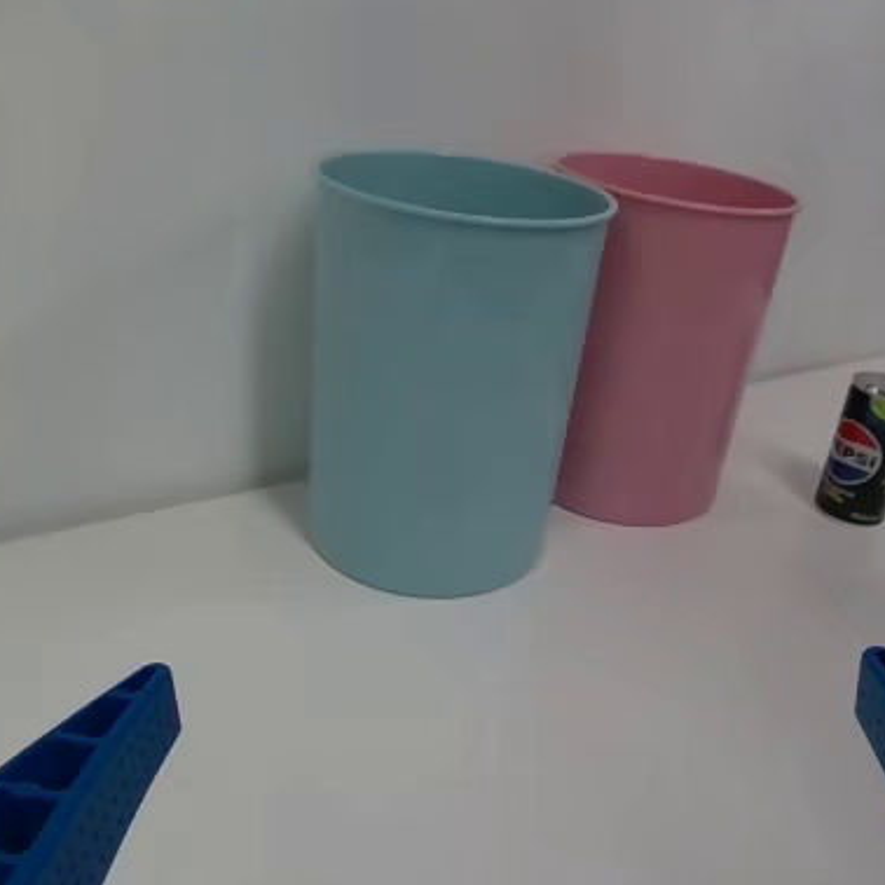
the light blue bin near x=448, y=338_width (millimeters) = 140
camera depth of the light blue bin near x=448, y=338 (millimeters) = 447
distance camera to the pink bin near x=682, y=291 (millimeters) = 549
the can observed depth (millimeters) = 628
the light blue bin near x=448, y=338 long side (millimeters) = 266
